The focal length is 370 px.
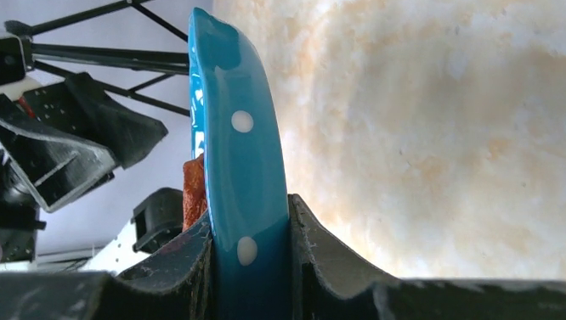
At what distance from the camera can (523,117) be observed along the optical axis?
18.7 centimetres

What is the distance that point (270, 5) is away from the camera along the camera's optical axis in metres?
0.442

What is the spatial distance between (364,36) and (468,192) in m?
0.146

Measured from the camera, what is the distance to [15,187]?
13.15 inches

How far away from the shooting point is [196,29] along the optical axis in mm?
126

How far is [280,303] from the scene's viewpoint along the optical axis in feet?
0.337

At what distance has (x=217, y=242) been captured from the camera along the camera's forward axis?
0.098 m

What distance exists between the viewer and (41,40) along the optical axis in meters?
0.549

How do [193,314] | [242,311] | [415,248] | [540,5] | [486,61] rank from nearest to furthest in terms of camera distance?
[193,314]
[242,311]
[540,5]
[486,61]
[415,248]

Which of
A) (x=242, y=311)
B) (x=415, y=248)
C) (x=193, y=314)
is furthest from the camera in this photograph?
(x=415, y=248)

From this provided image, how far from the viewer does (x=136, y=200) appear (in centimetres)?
80.4

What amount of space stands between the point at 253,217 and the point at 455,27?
186 millimetres

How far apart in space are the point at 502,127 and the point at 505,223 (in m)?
0.051

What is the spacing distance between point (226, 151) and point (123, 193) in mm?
757

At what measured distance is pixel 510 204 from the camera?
0.196 m

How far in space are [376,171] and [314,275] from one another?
230 mm

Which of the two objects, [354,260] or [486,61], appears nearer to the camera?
[354,260]

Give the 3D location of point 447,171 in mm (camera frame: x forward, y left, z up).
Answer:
(231, -102, -7)

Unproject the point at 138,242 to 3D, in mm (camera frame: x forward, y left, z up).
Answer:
(481, 190, -109)

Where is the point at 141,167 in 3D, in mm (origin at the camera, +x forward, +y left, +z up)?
(780, 305, -16)

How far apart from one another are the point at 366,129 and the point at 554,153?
13.7 centimetres

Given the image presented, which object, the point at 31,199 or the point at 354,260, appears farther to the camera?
the point at 31,199
